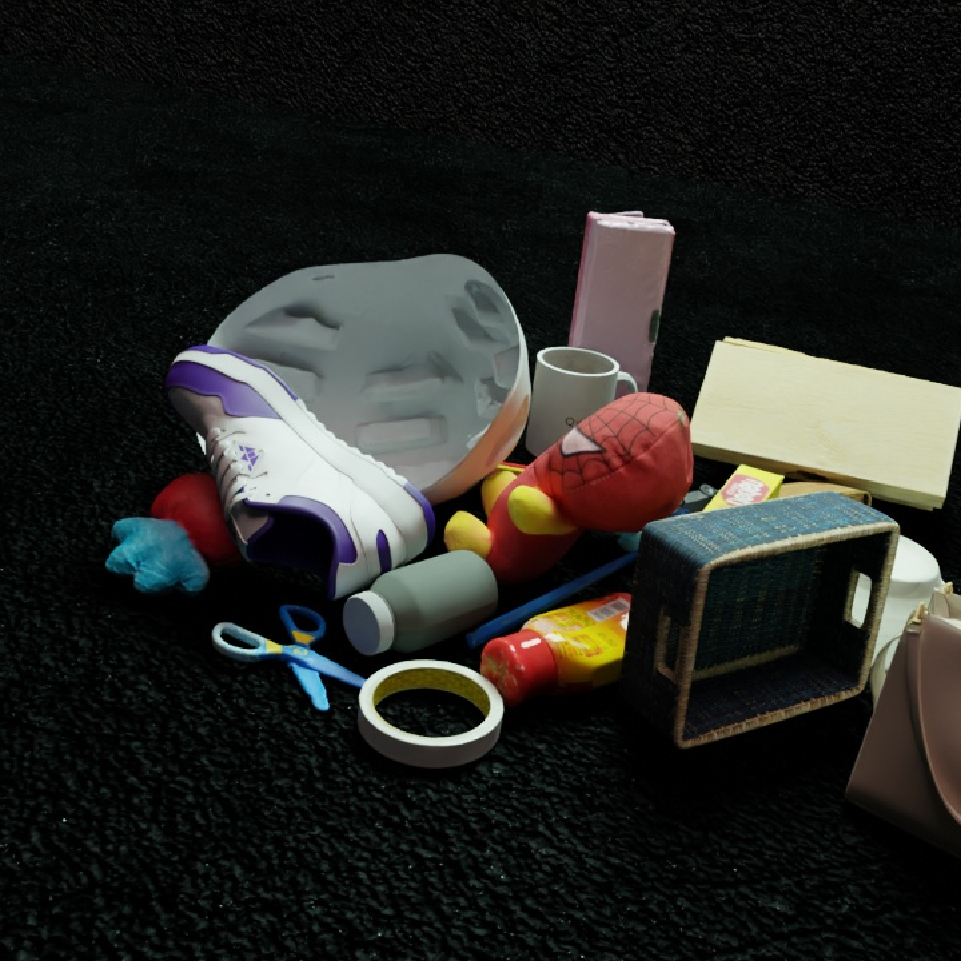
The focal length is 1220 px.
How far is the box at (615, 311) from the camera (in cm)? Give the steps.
Opposite edges: (667, 221), (639, 390)
True span ~ 18.2 cm
Apparent span = sqrt((667 - 639)**2 + (390 - 221)**2) = 171 px
Distance from the camera = focal length * true span / apparent span = 1220 * 18.2 / 171 = 129.8 cm
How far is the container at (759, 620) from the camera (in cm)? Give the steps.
Opposite edges: (629, 608), (885, 608)
True span ~ 17.9 cm
Apparent span = 885 - 629 = 256 px
Distance from the camera = focal length * true span / apparent span = 1220 * 17.9 / 256 = 85.3 cm
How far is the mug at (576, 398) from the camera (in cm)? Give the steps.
Opposite edges: (531, 391), (638, 391)
True span ~ 11.0 cm
Apparent span = 638 - 531 = 107 px
Distance from the camera = focal length * true span / apparent span = 1220 * 11.0 / 107 = 125.4 cm
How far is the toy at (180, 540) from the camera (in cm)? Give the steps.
Opposite edges: (107, 568), (217, 487)
True span ~ 10.4 cm
Apparent span = sqrt((217 - 107)**2 + (568 - 487)**2) = 137 px
Distance from the camera = focal length * true span / apparent span = 1220 * 10.4 / 137 = 92.6 cm
